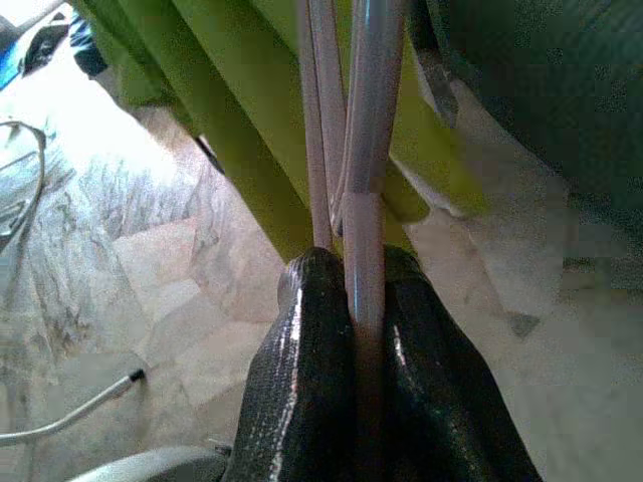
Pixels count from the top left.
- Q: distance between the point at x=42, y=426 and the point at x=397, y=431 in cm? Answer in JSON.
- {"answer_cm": 123.9}
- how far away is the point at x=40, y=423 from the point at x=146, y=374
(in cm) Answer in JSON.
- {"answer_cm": 31.3}
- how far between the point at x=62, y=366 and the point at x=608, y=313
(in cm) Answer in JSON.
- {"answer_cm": 125.3}
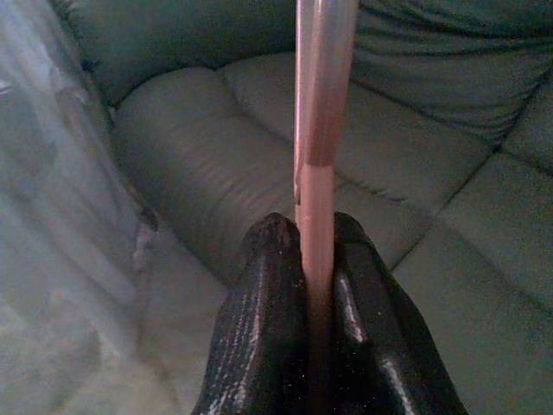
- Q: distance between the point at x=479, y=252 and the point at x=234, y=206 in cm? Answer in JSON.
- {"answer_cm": 32.0}
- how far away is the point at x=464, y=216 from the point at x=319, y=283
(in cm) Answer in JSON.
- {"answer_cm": 48.4}
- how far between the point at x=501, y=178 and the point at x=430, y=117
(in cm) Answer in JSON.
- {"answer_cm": 16.7}
